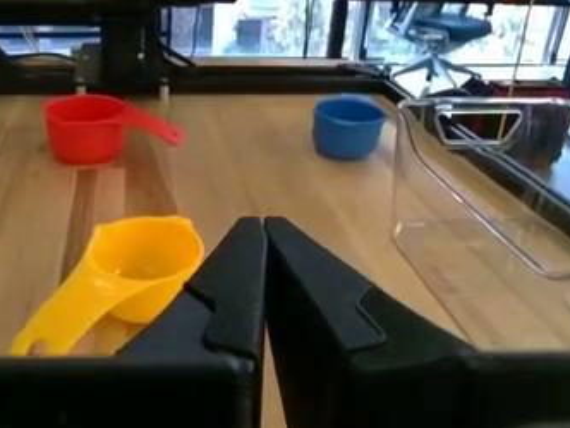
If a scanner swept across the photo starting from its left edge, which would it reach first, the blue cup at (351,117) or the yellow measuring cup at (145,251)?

the yellow measuring cup

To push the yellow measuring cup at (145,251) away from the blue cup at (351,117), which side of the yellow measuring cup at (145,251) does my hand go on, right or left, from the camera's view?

right

